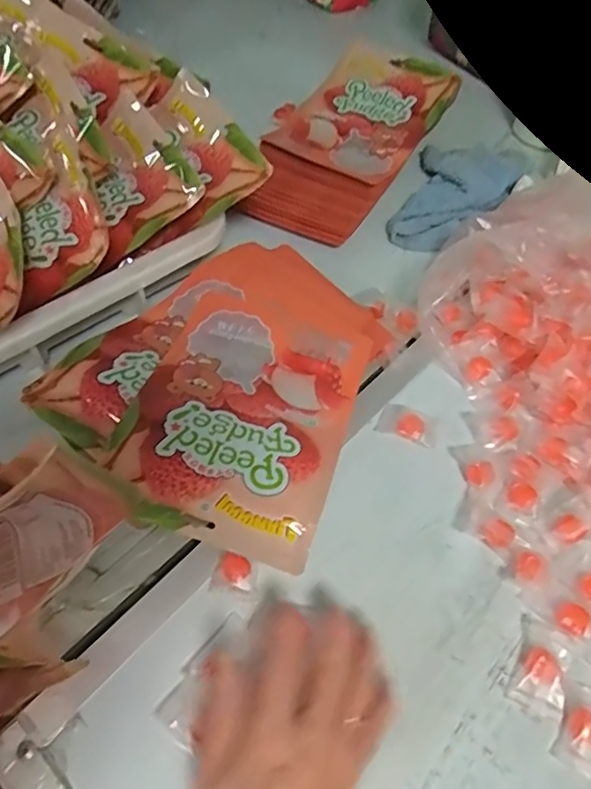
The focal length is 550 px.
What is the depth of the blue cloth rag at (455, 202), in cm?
61.3
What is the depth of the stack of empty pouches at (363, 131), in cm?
64.3
